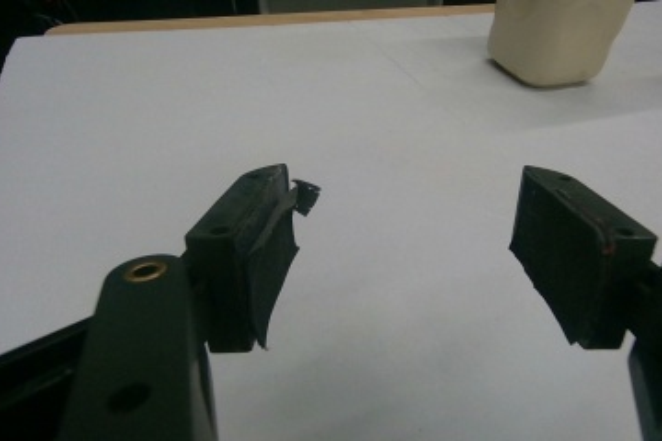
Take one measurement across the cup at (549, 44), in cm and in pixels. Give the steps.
Actual span ≈ 9.6 cm
Endpoints: (488, 44), (611, 44)
Apparent span = 611 - 488 = 123 px
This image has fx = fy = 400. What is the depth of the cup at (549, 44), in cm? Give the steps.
Distance from the camera = focal length · actual span / apparent span = 400 · 9.6 / 123 = 31.2 cm
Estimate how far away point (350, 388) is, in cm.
13.6
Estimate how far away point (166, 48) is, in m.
0.331
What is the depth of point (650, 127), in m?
0.298
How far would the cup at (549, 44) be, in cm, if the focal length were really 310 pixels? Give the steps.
Distance from the camera = focal length · actual span / apparent span = 310 · 9.6 / 123 = 24.2 cm
